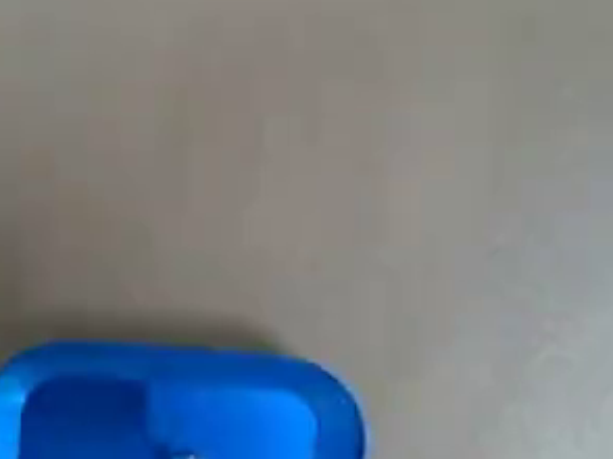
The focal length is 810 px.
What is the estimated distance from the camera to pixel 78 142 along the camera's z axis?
17.2 cm

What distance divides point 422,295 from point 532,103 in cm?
5.1

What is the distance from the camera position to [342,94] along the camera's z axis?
0.186m

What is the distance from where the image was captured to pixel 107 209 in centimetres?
17.5

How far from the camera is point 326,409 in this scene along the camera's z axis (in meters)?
0.185

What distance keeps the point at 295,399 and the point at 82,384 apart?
1.89 inches

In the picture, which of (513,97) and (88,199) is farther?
(513,97)

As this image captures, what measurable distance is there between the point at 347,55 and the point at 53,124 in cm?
6.7

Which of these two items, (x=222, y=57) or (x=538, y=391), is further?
(x=538, y=391)

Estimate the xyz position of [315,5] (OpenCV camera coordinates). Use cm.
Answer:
(0.2, -5.0, 18.3)

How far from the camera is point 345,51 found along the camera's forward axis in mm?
185

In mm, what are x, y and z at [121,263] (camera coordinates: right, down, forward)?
(-41, 8, 177)

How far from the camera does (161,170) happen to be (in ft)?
0.581

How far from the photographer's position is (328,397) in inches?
7.31

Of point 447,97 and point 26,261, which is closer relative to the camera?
point 26,261

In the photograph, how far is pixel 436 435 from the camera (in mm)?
201

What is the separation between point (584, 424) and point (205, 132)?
120mm

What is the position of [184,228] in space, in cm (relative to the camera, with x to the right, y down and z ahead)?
(-2.7, 0.0, 18.0)

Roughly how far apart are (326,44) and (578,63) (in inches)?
2.40

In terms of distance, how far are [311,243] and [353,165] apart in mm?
20

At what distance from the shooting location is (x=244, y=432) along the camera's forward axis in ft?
0.597
